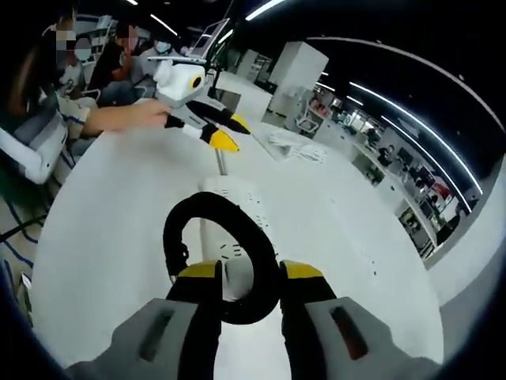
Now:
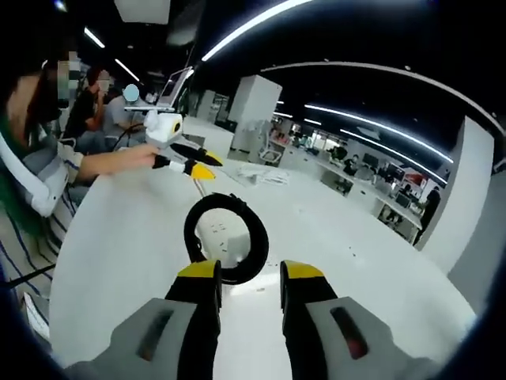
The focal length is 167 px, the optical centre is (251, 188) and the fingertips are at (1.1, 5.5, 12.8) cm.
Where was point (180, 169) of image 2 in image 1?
[197, 134]
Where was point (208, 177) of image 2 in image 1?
[229, 148]
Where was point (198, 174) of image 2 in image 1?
[217, 143]
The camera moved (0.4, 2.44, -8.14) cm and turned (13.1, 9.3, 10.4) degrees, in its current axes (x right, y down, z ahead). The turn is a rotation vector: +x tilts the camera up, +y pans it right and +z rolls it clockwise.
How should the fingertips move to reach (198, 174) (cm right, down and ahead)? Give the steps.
In image 1: (217, 143)
Lens distortion: too large to triangulate
Depth ≈ 32.4 cm
Right of the camera ≈ -10.8 cm
Down from the camera ≈ -2.8 cm
Offset = (right, down, depth) - fingertips = (-10.8, -2.8, 32.4) - (1.1, 5.5, 12.8) = (-11.9, -8.3, 19.6) cm
Would the fingertips close on that exact spot? no
